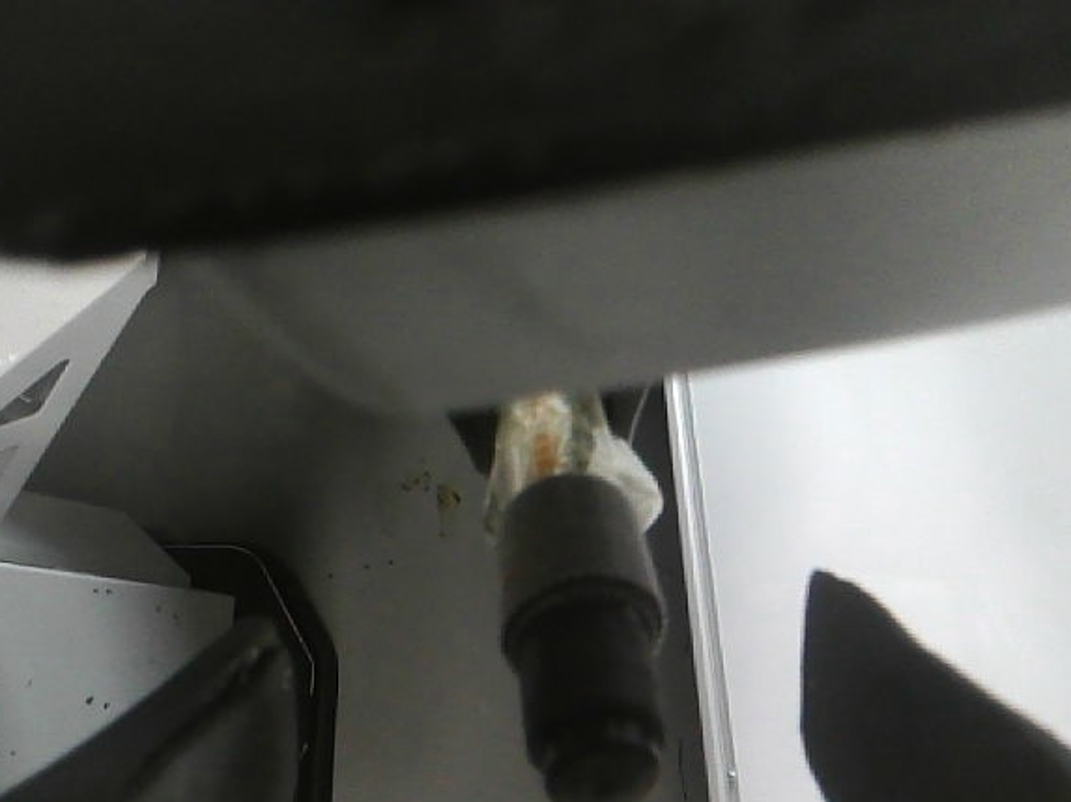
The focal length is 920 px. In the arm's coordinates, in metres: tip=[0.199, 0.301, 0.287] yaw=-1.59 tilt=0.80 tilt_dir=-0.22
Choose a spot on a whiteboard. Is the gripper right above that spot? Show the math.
Whiteboard: pixel (956, 472)
Going straight down, the gripper lands at: (560, 680)
Error right in the picture ≈ 0.215 m
Error up in the picture ≈ 0.121 m
Picture right, in the arm's axes = (cos(yaw), sin(yaw)) = (cos(-1.59), sin(-1.59)) = (-0.019, -1.000)
Picture up, in the arm's axes = (-sin(yaw), cos(yaw)) = (1.000, -0.019)
Move = error right * picture right + error up * picture up = 0.215 * (-0.019, -1.000) + 0.121 * (1.000, -0.019) = (0.117, -0.217) m
New position = tip + move = (0.199, 0.301) + (0.117, -0.217) = (0.316, 0.084) m
Length of the move = sqrt(0.117^2 + (-0.217)^2) = 0.247 m
Lined up (within 0.02 m)? 0.247 >= 0.02, so no
